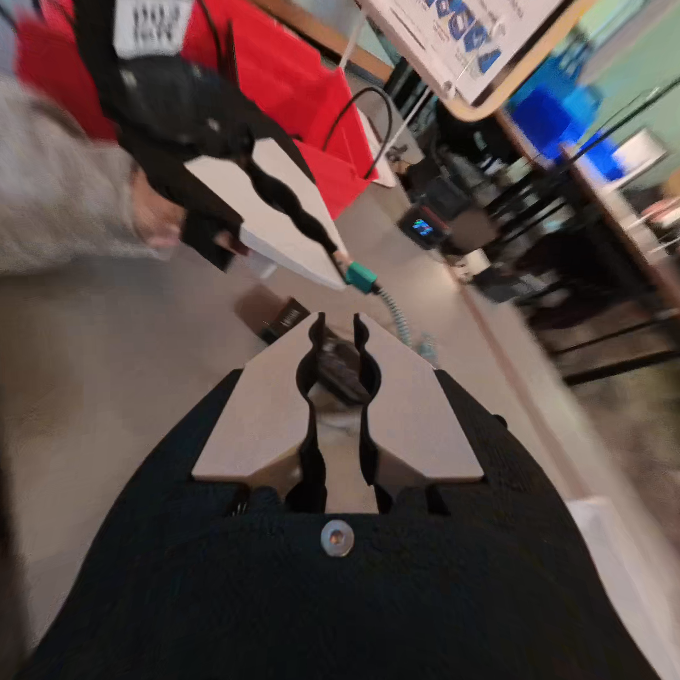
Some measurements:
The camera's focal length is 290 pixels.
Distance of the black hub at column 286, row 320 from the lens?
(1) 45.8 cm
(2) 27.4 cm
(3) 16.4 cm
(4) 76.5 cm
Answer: 2
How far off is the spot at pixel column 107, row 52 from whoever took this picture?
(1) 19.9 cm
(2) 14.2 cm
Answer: 2
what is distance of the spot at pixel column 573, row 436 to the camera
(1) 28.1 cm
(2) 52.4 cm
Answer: 2
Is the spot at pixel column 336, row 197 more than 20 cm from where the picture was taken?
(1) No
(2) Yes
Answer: 2
